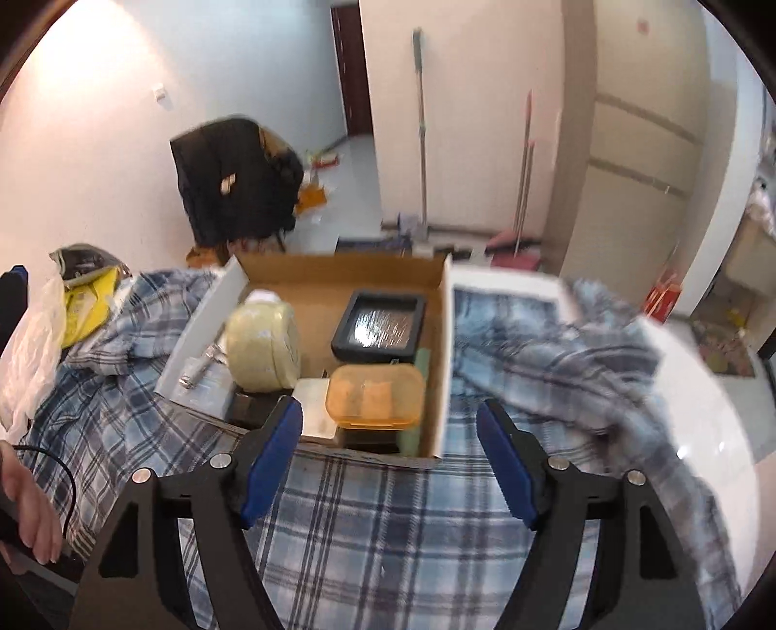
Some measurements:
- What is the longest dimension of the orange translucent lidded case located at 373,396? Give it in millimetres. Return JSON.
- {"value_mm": 63}
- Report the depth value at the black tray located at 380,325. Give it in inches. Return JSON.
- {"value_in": 10.1}
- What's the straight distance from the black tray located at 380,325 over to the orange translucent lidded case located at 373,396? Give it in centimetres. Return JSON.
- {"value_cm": 8.6}
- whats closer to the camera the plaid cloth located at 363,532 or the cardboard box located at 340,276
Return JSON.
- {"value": "plaid cloth"}
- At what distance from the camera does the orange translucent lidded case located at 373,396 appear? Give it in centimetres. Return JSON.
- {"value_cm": 18.2}
